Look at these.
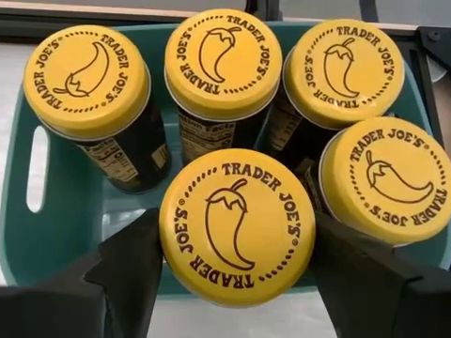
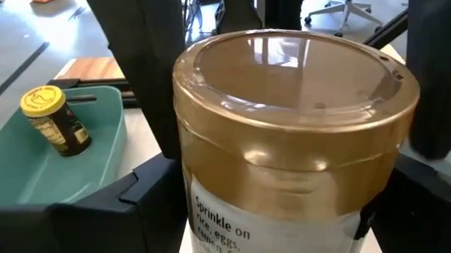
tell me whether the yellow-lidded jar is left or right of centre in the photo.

left

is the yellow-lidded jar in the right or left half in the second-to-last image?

left

